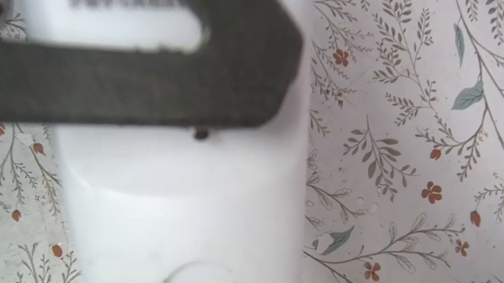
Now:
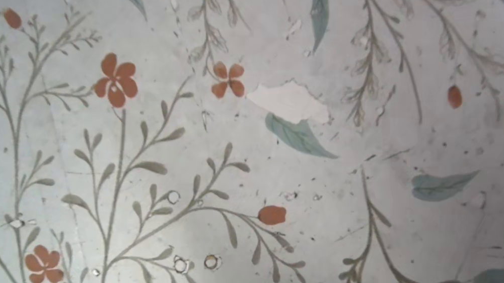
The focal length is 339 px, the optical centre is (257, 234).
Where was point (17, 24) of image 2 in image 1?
[59, 254]
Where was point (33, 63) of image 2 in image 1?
[63, 279]
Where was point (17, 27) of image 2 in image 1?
[58, 256]
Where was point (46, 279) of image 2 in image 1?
out of view
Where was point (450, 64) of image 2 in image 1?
out of view
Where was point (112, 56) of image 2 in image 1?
out of view
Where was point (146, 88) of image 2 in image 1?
out of view
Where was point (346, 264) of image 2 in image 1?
out of view
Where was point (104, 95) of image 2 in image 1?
out of view
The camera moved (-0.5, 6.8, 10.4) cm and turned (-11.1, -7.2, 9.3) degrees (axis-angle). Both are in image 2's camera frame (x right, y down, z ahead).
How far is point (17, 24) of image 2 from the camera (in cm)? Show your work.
Match in image 1: (59, 254)
Lens distortion: small, but non-square pixels can throw off triangulation
Depth ≈ 14.1 cm
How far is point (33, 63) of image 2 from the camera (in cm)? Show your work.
Match in image 1: (63, 279)
Lens distortion: small, but non-square pixels can throw off triangulation
Depth ≈ 14.1 cm
